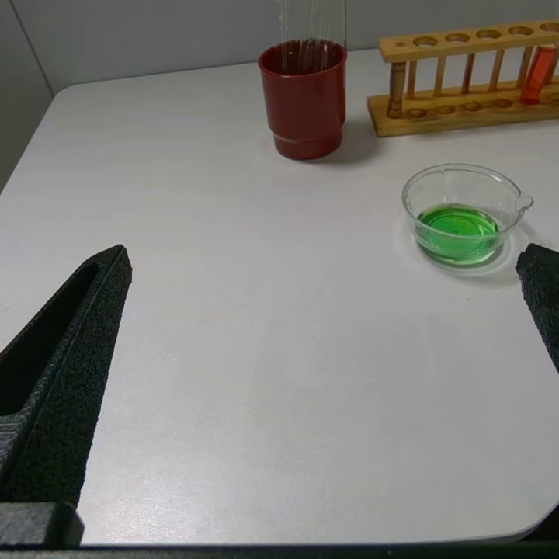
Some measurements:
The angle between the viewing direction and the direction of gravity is 44 degrees.
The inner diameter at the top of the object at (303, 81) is 3 inches.
